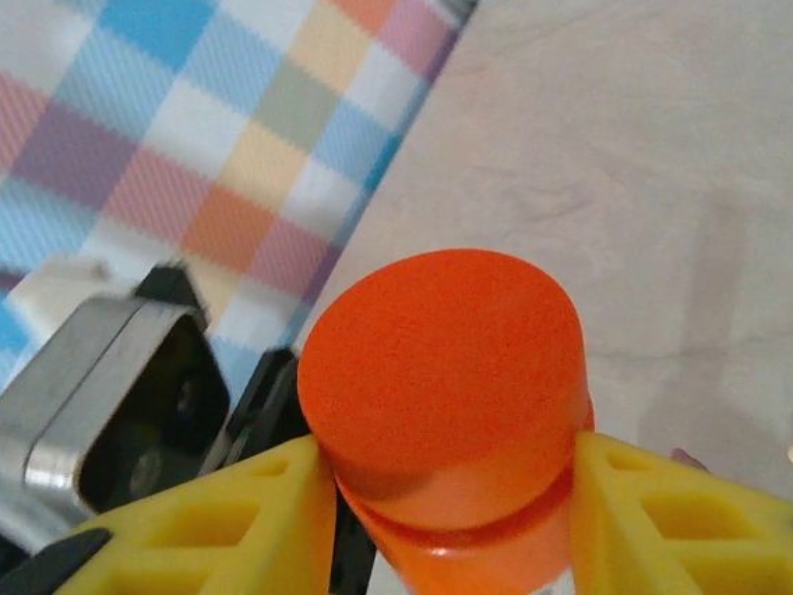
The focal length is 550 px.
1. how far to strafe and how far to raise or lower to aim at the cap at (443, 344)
0 mm to the left, 19 mm up
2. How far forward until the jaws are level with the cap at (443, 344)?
Approximately 9 mm
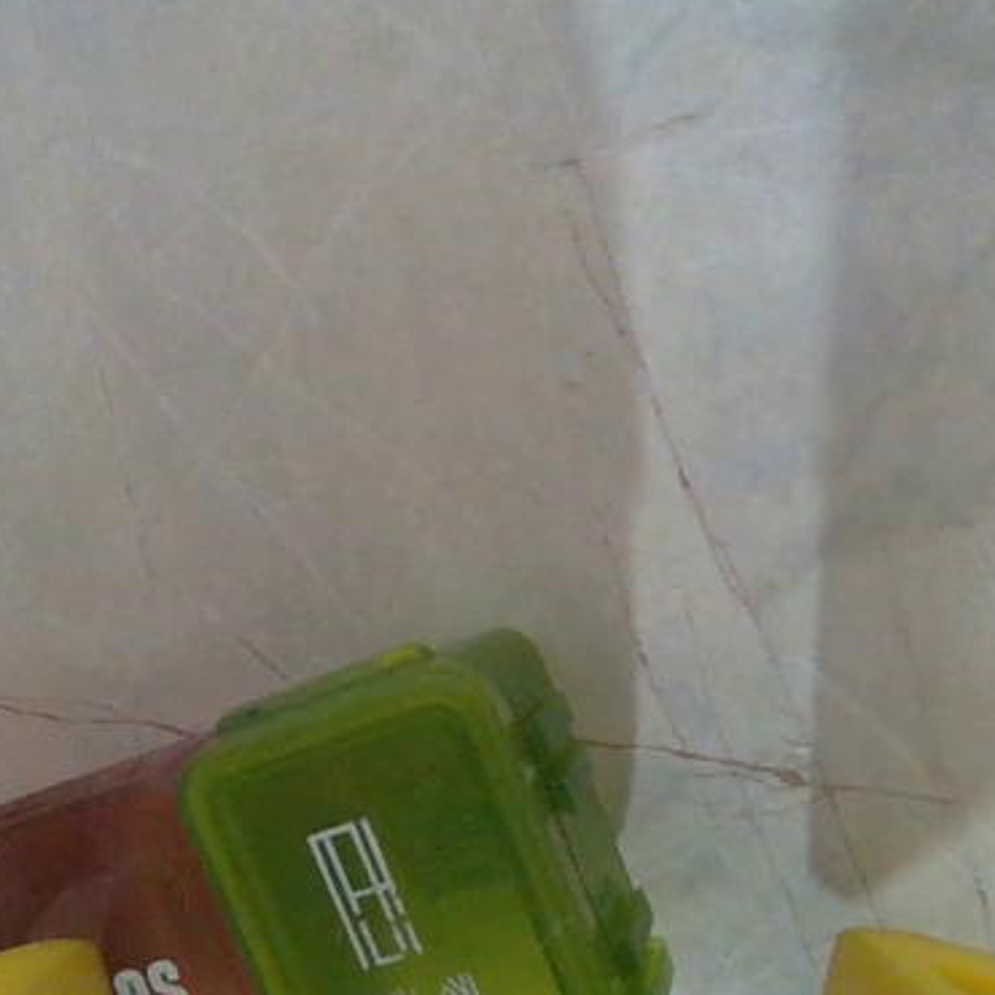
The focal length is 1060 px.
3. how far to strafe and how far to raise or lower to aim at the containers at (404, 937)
5 mm to the left, 13 mm up
